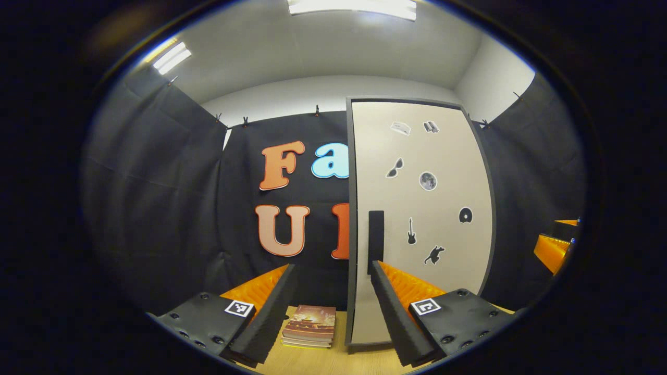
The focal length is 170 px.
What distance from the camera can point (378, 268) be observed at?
0.418ft

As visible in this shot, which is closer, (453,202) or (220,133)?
(453,202)

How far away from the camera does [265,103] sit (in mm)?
1710

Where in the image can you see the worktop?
[323, 362]

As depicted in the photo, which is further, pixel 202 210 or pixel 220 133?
pixel 220 133

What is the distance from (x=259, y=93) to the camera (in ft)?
5.703

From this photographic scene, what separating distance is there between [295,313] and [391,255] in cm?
57.2

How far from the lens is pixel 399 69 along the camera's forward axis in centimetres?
157.5

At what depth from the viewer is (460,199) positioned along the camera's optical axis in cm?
29.8

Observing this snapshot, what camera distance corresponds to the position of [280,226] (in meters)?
0.814

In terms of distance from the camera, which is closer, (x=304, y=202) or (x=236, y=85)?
(x=304, y=202)

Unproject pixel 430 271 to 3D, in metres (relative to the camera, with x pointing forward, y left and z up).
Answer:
(0.272, -0.211, -0.203)

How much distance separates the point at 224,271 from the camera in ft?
2.334

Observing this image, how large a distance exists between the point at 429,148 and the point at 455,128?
0.132 m

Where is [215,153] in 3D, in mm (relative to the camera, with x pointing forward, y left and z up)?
(871, 766, 261)

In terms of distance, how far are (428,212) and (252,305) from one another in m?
0.347

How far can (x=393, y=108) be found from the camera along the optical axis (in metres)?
0.389

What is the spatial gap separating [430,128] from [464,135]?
0.112m
